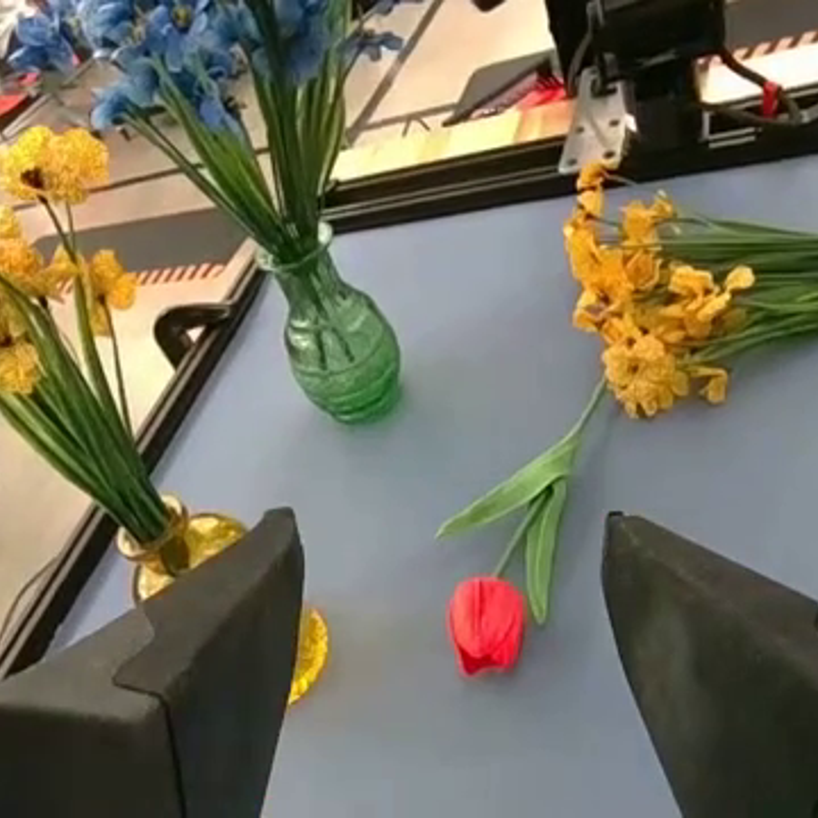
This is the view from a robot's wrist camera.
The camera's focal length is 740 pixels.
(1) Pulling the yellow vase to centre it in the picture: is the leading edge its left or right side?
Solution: right
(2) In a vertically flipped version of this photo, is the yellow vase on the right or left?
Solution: left
